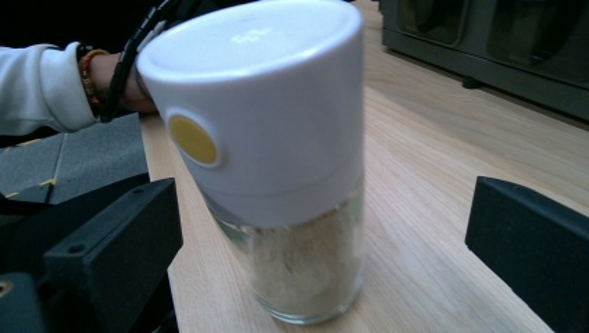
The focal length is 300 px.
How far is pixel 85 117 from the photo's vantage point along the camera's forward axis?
286 mm

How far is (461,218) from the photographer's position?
0.148 metres

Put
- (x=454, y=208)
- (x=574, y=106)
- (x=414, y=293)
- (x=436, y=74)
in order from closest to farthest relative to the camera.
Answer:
(x=414, y=293)
(x=454, y=208)
(x=574, y=106)
(x=436, y=74)

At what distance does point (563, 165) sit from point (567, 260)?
13.1cm

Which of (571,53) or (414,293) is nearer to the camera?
(414,293)

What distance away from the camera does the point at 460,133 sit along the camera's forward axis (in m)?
0.194

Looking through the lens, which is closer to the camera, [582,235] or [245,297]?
[582,235]

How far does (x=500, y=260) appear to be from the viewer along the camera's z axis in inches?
3.30

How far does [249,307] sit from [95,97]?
0.847 feet

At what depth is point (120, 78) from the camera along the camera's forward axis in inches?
10.56

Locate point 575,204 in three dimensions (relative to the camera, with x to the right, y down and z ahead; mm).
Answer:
(134, 18, 143)

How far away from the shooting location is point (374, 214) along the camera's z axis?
157mm

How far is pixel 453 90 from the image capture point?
23.5 cm

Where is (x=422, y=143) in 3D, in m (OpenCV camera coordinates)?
(0.082, -0.014, 0.191)

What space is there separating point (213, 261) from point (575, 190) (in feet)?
0.611

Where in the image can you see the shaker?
[278,151]

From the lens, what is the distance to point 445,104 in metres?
0.221

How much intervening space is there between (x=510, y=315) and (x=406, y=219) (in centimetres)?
5.4

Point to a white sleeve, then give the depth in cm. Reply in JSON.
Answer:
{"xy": [42, 83], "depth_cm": 26.7}
